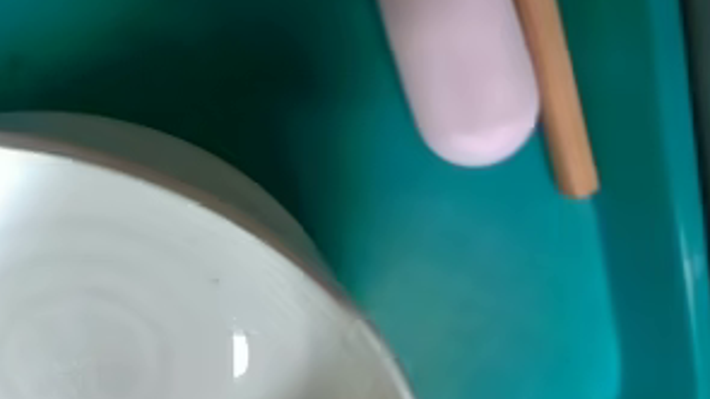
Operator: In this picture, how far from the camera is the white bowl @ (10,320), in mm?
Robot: approx. 144 millimeters
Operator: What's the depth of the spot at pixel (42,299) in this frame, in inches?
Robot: approx. 5.6 inches
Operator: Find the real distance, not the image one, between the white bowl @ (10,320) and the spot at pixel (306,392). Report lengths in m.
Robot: approx. 0.054 meters
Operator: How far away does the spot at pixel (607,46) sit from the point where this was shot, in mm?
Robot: approx. 129 millimeters
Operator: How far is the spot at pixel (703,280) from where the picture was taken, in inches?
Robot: approx. 5.6 inches
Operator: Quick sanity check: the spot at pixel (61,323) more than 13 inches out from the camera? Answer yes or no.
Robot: no
